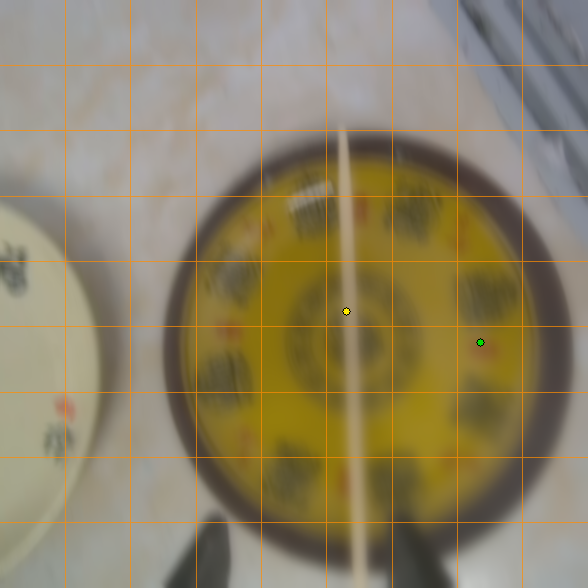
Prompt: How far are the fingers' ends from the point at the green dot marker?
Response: approx. 9 cm

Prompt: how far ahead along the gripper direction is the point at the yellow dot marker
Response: approx. 7 cm

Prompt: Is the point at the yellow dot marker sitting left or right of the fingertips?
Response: right

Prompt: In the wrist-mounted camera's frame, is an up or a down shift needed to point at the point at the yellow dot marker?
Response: up

